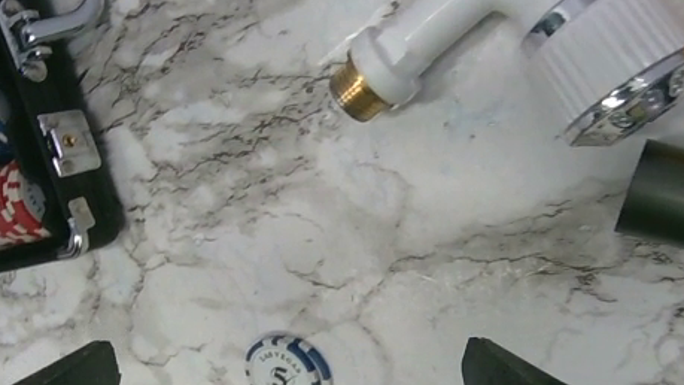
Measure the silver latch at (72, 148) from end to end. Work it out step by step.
Actual span ~ 2.8 cm
Edges: (59, 113), (81, 171)
Span in pixels = sqrt((81 - 59)**2 + (171 - 113)**2) = 62 px
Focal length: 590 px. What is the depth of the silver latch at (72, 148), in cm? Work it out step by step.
Distance from the camera = focal length * actual span / span in pixels = 590 * 2.8 / 62 = 26.6 cm
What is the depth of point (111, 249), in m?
0.315
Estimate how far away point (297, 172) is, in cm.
24.2
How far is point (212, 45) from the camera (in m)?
0.241
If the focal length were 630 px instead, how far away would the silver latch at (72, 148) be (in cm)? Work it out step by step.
Distance from the camera = focal length * actual span / span in pixels = 630 * 2.8 / 62 = 28.5 cm
